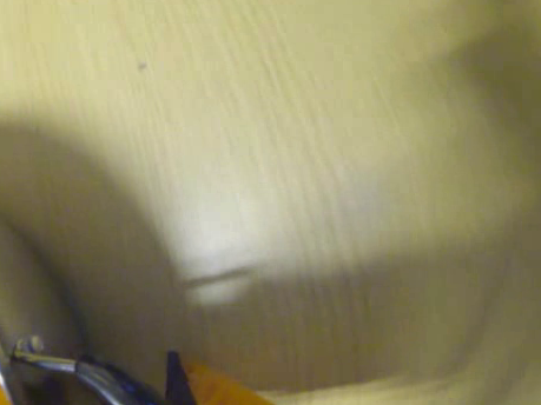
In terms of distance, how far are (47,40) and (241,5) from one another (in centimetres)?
10.5

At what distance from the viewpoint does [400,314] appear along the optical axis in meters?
0.139

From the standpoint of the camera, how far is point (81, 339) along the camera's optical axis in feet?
0.490

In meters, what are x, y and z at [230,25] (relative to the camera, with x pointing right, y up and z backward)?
(-0.010, 0.085, -0.147)

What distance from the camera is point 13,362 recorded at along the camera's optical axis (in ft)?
0.273

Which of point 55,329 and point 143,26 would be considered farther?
point 143,26

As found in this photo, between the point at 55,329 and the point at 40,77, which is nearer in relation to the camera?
the point at 55,329

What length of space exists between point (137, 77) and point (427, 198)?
13.3cm

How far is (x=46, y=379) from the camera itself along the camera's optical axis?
0.095 meters

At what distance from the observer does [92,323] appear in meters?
0.155

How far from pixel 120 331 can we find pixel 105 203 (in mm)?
68

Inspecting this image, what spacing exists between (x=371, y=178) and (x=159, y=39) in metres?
0.111

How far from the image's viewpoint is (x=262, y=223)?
0.480 ft

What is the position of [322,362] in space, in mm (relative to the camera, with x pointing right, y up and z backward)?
(27, -70, -142)

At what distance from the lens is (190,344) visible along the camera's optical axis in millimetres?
149

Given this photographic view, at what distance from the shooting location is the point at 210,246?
14.9 centimetres

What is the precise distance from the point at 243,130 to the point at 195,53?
4.4 centimetres

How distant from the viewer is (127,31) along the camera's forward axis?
0.153 m

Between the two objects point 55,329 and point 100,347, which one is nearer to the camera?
point 55,329

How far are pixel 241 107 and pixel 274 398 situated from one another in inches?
5.35

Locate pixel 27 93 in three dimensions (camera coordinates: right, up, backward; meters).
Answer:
(-0.121, 0.068, -0.160)
